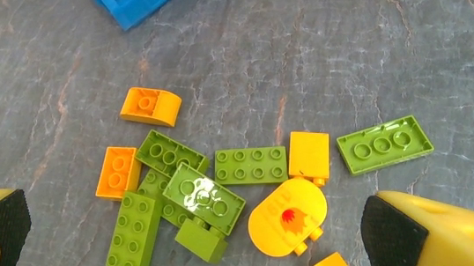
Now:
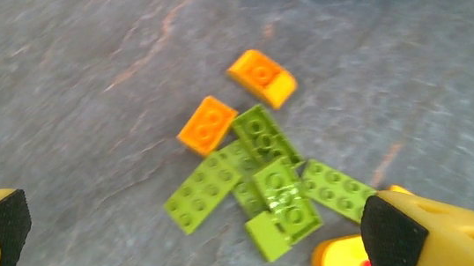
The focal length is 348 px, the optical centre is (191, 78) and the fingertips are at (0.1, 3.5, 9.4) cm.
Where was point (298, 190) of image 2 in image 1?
[213, 184]
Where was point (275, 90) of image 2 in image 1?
[162, 110]
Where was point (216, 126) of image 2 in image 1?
[125, 168]
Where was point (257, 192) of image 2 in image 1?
[179, 205]
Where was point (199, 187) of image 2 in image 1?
[126, 229]
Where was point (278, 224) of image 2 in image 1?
[205, 223]
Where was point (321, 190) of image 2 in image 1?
[233, 173]
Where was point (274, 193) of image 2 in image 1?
[191, 198]
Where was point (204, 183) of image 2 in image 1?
[129, 223]
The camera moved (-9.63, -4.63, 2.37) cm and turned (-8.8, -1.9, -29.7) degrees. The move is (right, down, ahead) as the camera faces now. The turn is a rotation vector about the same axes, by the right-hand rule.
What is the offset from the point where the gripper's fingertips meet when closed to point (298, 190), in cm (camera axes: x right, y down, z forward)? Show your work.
In image 1: (213, 184)
Lens distortion: small
Corrected for the turn = (213, 184) rotated by (8.8, 1.9, 29.7) degrees = (183, 130)
Disparity in x = 183 − 298 = -115 px
Pixels from centre = 183 − 191 = -8 px
Depth = (focal length × move right − pixels from centre × move ahead) ÷ disparity = (348 × (-9.63) − (-8) × 2.37) ÷ (-115) = (-3351.24 − (-18.96)) ÷ (-115) = -3332.28 ÷ (-115) = 29.0 cm
Right of the camera = (x − centre x) × depth ÷ focal length = (298 − 191) × 29.0 ÷ 348 = 8.9 cm
Down from the camera = (y − centre y) × depth ÷ focal length = (190 − 78) × 29.0 ÷ 348 = 9.3 cm
Offset = (right, down, depth) − fingertips = (8.9, 9.3, 29.0) − (0.1, 3.5, 9.4) = (8.8, 5.8, 19.6) cm
If I closed now, would that point be between the fingertips? no
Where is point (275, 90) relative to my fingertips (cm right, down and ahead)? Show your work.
In image 1: (162, 110)
Lens distortion: small
Corrected for the turn = (162, 110) rotated by (8.8, 1.9, 29.7) degrees = (175, 43)
Disparity in x = 175 − 275 = -100 px
Pixels from centre = 175 − 191 = -16 px
Depth = (focal length × move right − pixels from centre × move ahead) ÷ disparity = (348 × (-9.63) − (-16) × 2.37) ÷ (-100) = (-3351.24 − (-37.92)) ÷ (-100) = -3313.32 ÷ (-100) = 33.1 cm
Right of the camera = (x − centre x) × depth ÷ focal length = (275 − 191) × 33.1 ÷ 348 = 8.0 cm
Down from the camera = (y − centre y) × depth ÷ focal length = (90 − 78) × 33.1 ÷ 348 = 1.1 cm
Offset = (right, down, depth) − fingertips = (8.0, 1.1, 33.1) − (0.1, 3.5, 9.4) = (7.9, -2.4, 23.7) cm
If I closed now, would that point be between the fingertips? no
